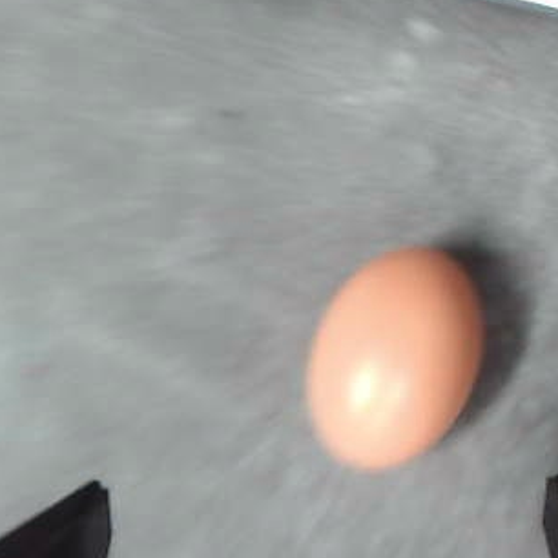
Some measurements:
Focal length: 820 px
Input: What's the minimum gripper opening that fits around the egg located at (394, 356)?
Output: 4.3 centimeters.
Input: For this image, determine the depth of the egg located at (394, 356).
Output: 20.1 centimeters.
